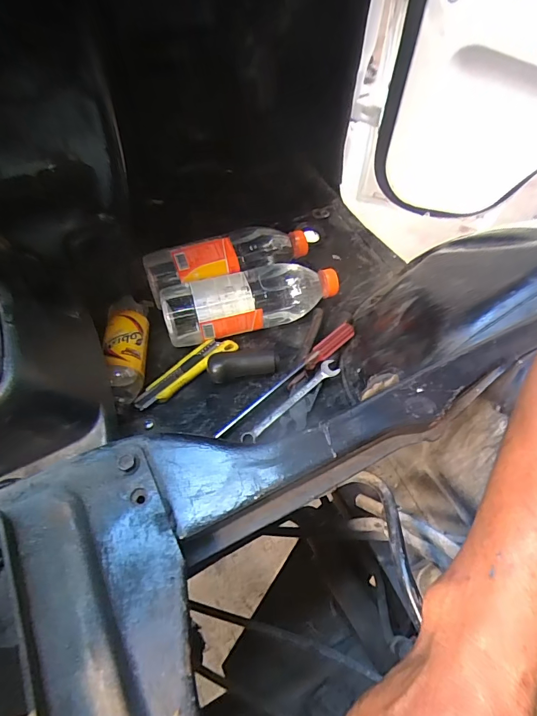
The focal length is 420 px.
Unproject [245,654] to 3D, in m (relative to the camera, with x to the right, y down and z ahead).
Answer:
(-0.027, 0.349, 0.489)

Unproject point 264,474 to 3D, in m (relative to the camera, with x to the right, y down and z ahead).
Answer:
(-0.003, 0.073, 0.261)

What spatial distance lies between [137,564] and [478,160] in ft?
2.563

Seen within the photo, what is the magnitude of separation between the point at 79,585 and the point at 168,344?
0.392 m

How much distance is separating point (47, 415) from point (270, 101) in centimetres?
68.8

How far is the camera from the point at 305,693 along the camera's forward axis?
45.5 cm

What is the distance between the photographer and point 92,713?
7.55 inches

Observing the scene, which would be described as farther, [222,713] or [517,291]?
[222,713]

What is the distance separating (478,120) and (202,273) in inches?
19.88

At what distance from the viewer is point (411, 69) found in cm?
63.2

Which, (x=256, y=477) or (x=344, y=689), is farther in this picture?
(x=344, y=689)

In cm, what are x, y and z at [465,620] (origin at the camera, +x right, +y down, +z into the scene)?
(9.7, 13.0, 20.6)

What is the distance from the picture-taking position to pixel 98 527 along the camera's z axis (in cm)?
24.3

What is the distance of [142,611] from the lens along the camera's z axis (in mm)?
219

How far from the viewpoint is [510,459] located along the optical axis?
0.244 meters

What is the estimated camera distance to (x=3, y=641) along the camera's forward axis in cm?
20.0

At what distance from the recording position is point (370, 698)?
8.27 inches

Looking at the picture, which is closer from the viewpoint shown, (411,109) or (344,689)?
(344,689)

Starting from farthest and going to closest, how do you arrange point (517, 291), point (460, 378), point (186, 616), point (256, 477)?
point (517, 291) → point (460, 378) → point (256, 477) → point (186, 616)

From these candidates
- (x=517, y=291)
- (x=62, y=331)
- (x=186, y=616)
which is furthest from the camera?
(x=62, y=331)

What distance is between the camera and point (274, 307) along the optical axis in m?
0.603

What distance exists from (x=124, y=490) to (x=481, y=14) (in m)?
0.729

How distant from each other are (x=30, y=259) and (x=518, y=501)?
0.552 meters
